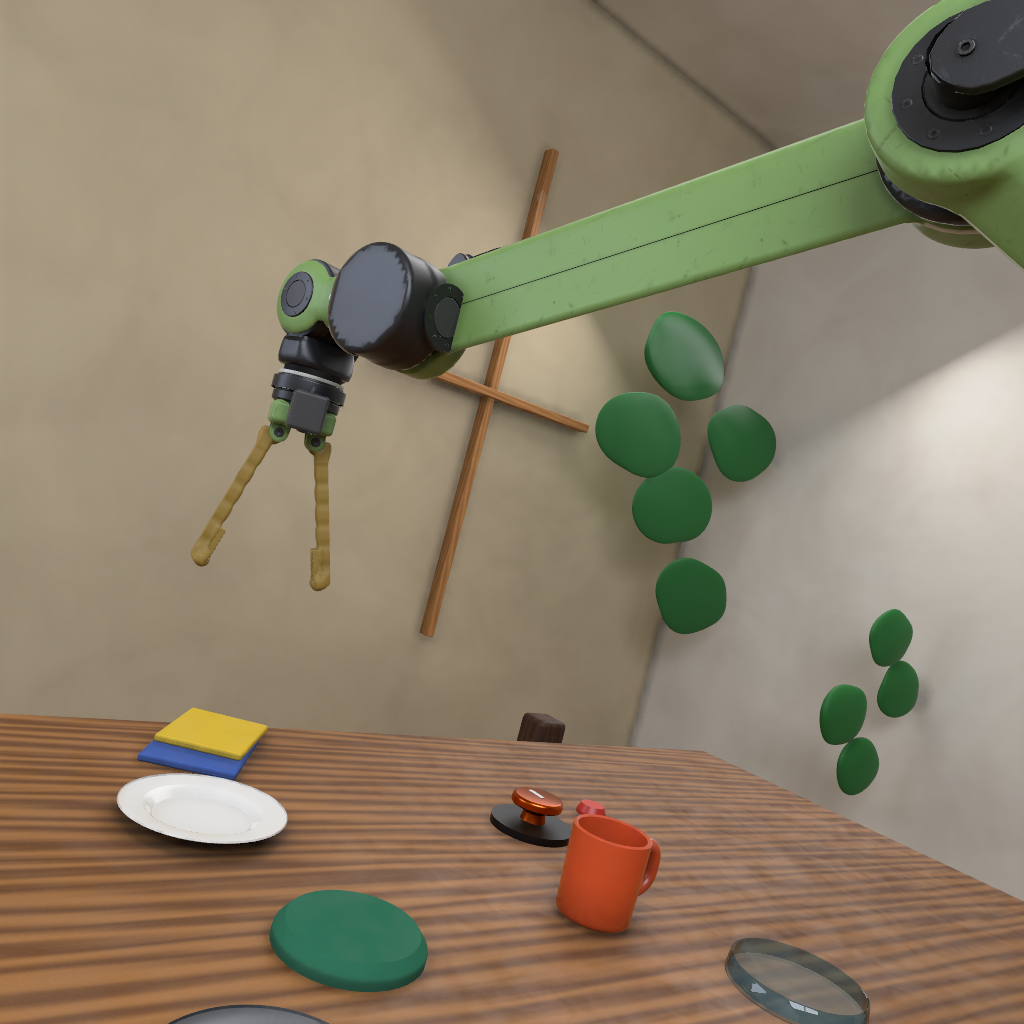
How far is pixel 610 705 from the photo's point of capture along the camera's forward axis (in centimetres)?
356.1

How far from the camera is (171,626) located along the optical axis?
243.1cm

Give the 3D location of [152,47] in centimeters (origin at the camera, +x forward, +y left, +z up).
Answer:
(218.8, 90.8, 117.3)

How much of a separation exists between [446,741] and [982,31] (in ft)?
3.226

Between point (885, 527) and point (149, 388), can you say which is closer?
point (149, 388)

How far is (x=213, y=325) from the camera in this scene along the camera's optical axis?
2.379m

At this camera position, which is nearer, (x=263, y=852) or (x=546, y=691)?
(x=263, y=852)

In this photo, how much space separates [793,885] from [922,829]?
207.3 cm

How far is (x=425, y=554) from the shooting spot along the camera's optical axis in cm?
290.7

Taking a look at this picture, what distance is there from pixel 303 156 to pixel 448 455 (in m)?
1.007

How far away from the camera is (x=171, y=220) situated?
227.4 centimetres

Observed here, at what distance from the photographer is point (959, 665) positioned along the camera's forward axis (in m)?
2.720

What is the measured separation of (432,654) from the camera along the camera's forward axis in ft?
9.791

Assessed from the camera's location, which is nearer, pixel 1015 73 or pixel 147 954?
pixel 1015 73

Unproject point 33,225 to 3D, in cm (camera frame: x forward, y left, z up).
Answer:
(208.9, 115.4, 69.1)

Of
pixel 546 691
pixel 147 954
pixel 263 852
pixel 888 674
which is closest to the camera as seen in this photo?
pixel 147 954

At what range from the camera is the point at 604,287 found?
26.42 inches

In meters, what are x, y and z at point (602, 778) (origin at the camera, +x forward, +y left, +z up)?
(1.201, -0.126, -0.370)

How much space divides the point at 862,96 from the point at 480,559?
7.107ft

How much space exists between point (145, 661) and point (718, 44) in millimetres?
2772

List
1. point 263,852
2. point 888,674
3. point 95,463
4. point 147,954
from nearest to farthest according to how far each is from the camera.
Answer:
1. point 147,954
2. point 263,852
3. point 95,463
4. point 888,674

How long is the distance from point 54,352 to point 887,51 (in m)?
2.140

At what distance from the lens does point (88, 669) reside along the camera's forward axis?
7.594ft
